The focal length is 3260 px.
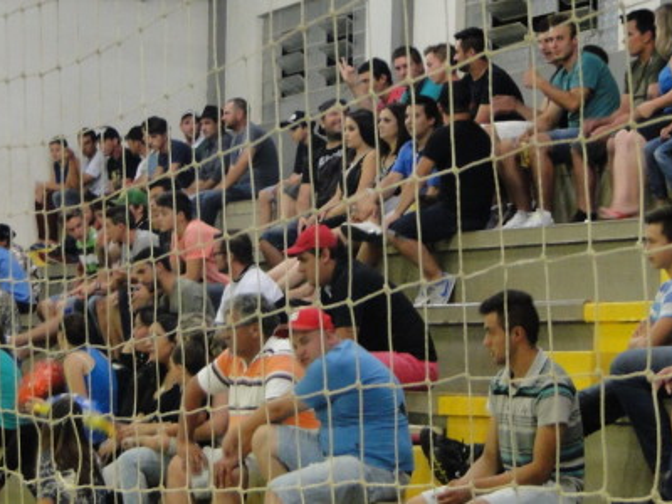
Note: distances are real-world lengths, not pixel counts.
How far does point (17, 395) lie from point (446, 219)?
1.83 meters

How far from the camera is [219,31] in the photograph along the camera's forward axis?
69.0ft

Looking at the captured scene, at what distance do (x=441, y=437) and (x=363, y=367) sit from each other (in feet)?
1.53

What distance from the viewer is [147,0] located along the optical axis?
19842 millimetres

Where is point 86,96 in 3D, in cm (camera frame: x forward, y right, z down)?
(1953, -149, -93)

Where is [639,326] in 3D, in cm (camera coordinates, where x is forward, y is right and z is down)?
(1007, 94, 23)

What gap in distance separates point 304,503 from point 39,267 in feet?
29.8

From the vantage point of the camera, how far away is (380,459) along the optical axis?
9724mm

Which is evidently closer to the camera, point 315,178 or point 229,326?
point 229,326

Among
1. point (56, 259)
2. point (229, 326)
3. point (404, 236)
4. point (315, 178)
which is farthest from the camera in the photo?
point (56, 259)

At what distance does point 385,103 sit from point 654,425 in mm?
6926

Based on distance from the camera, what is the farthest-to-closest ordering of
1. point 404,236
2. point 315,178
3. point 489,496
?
point 315,178 > point 404,236 > point 489,496

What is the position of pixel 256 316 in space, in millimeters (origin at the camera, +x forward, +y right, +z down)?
(10538, -258, 209)

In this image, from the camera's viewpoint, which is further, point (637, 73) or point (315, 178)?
point (315, 178)

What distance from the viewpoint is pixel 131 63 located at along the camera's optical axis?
1895 centimetres

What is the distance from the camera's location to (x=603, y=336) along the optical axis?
10.9 meters

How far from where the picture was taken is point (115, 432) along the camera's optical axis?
1162 cm

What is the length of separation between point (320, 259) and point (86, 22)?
7.65 meters

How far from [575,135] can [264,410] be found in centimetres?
338

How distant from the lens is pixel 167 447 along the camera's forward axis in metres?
11.3

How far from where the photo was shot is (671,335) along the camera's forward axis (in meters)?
9.39

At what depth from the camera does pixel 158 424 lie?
11.4 meters

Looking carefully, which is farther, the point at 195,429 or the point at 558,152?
the point at 558,152
